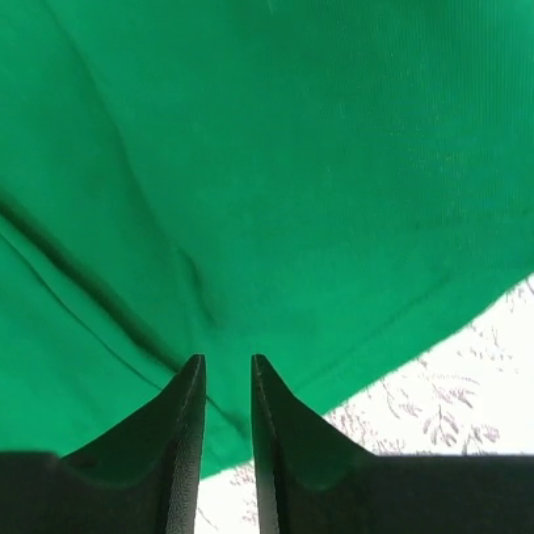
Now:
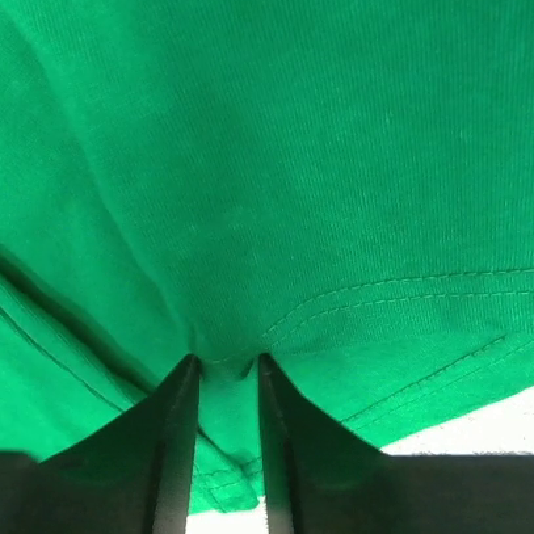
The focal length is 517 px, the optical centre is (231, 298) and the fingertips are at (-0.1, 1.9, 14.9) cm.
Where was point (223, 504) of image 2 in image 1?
[221, 458]
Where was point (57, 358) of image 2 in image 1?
[83, 321]
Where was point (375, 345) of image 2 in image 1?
[344, 298]
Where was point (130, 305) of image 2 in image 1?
[145, 275]
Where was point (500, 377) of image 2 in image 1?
[441, 320]
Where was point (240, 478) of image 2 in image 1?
[235, 434]
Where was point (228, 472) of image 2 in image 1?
[226, 429]
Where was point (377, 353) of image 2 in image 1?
[345, 305]
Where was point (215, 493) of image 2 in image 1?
[215, 450]
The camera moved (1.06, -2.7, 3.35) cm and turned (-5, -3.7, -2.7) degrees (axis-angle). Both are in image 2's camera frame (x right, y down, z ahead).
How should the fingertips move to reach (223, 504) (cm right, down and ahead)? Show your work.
Same point in image 1: (221, 458)
Lens distortion: small
Without the rotation = (221, 458) rotated by (5, 3.7, 2.7) degrees = (248, 410)
Shift in y = 410 - 504 = -94 px
Pixels from centre = 410 - 298 = 112 px
Depth = (focal length * move down - pixels from centre * move ahead) / shift = (517 * (-2.7) - 112 * 3.35) / (-94) = (-1395.9 - 375.2) / (-94) = -1771.1 / (-94) = 18.8 cm
Right of the camera = (x - centre x) * depth / focal length = (223 - 231) * 18.8 / 517 = -0.3 cm
Down from the camera = (y - centre y) * depth / focal length = (504 - 298) * 18.8 / 517 = 7.5 cm
Offset = (right, down, depth) - fingertips = (-0.3, 7.5, 18.8) - (-0.1, 1.9, 14.9) = (-0.2, 5.6, 3.9) cm
Would the fingertips close on that exact spot? no
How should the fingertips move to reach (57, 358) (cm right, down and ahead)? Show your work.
Same point in image 1: (83, 321)
Lens distortion: small
Without the rotation = (83, 321) rotated by (5, 3.7, 2.7) degrees = (119, 270)
Shift in y = 270 - 358 = -88 px
Pixels from centre = 270 - 298 = -28 px
Depth = (focal length * move down - pixels from centre * move ahead) / shift = (517 * (-2.7) - (-28) * 3.35) / (-88) = (-1395.9 - (-93.8)) / (-88) = -1302.1 / (-88) = 14.8 cm
Right of the camera = (x - centre x) * depth / focal length = (57 - 231) * 14.8 / 517 = -5.0 cm
Down from the camera = (y - centre y) * depth / focal length = (358 - 298) * 14.8 / 517 = 1.7 cm
Offset = (right, down, depth) - fingertips = (-5.0, 1.7, 14.8) - (-0.1, 1.9, 14.9) = (-4.9, -0.2, -0.1) cm
Would the fingertips close on that exact spot? maybe
